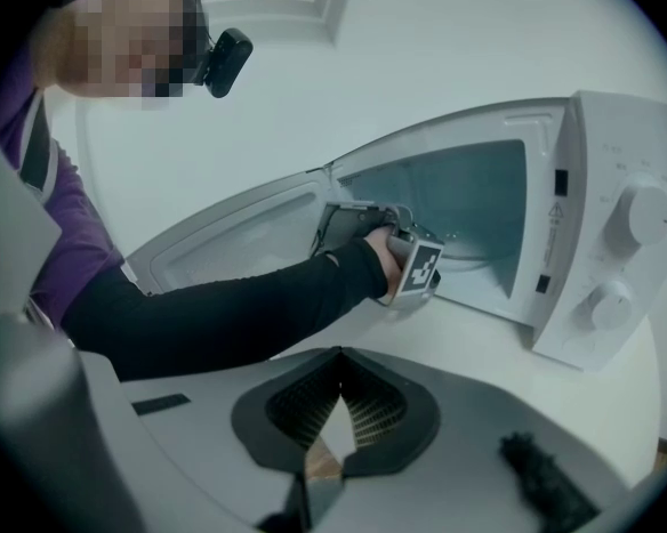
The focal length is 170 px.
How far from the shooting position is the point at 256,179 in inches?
17.62

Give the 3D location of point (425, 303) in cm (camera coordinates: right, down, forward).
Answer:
(15.1, 6.1, 26.2)

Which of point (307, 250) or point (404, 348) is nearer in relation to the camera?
point (404, 348)

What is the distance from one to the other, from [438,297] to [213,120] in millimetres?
692

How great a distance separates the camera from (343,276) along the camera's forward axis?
0.161 meters

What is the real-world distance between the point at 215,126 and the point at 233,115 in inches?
2.38

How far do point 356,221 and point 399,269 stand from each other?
0.084m

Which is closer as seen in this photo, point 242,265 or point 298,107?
point 242,265

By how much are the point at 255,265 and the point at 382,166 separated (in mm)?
242

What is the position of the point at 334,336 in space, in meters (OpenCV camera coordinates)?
(0.000, 0.118, 0.281)

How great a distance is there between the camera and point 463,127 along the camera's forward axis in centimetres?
10.6

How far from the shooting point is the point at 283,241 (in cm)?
28.8

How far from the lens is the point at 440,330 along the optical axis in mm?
213

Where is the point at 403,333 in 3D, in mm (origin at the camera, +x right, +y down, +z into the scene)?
(103, 100, 235)

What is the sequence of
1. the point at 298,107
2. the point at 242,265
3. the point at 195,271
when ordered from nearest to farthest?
the point at 195,271 → the point at 242,265 → the point at 298,107

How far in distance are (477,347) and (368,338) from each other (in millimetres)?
154

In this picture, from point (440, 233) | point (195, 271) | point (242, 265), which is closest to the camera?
point (195, 271)

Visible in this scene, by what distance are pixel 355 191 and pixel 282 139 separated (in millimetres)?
335

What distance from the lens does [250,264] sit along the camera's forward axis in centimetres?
26.3

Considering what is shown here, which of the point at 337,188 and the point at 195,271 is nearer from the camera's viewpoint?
the point at 195,271

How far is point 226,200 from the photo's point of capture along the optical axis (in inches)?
8.30

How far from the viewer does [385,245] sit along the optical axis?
0.575 ft

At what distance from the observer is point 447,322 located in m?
0.217
